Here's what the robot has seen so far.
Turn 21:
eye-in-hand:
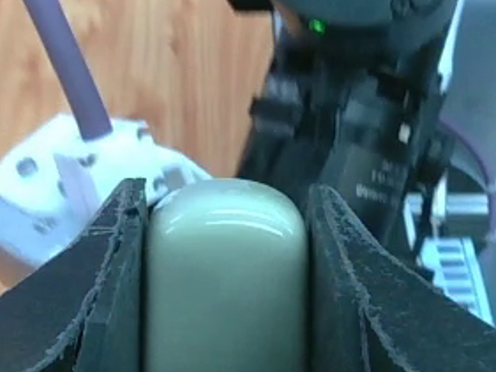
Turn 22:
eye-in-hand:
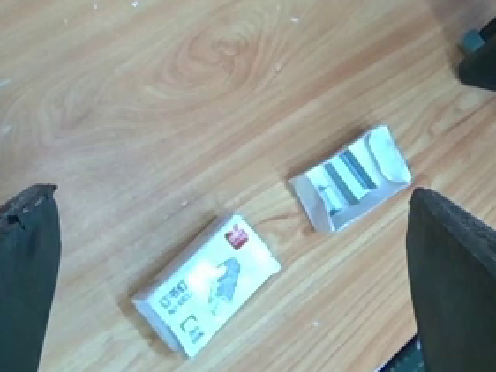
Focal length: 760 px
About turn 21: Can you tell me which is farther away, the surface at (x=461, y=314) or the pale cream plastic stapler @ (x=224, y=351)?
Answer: the pale cream plastic stapler @ (x=224, y=351)
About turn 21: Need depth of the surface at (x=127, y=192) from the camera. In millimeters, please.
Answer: 138 millimetres
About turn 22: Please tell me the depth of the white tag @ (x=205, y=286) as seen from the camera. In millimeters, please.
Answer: 308 millimetres
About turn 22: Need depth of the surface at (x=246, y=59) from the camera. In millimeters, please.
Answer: 348 millimetres
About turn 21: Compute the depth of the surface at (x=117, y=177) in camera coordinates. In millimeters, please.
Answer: 177 millimetres
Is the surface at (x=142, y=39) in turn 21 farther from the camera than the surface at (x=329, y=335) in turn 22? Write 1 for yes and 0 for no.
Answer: 1
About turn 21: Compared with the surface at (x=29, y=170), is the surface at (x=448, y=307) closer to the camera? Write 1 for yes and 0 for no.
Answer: 1
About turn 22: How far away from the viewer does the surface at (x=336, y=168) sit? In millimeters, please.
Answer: 359 millimetres
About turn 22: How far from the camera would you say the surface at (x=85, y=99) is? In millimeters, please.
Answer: 310 millimetres
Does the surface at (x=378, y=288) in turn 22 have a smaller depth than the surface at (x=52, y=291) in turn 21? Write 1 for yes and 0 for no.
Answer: 0
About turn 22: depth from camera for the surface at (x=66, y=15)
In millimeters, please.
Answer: 308 millimetres
